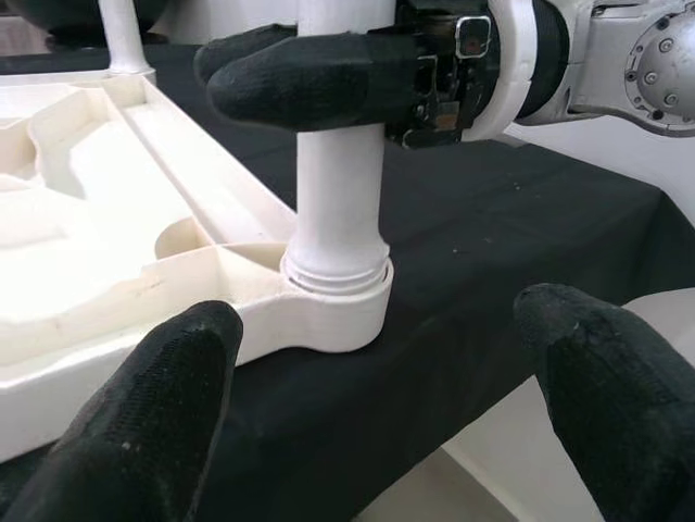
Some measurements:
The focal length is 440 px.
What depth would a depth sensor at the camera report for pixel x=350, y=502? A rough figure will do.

Around 9 inches

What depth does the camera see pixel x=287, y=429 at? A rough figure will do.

Around 8 inches

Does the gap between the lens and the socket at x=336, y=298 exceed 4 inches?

Yes

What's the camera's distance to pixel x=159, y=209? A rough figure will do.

Around 13 inches

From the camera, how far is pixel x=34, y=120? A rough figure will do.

Around 16 inches

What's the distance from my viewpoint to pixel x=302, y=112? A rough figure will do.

Around 5 inches

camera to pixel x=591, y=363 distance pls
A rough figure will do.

Around 3 inches

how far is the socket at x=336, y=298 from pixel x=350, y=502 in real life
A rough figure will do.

Around 4 inches

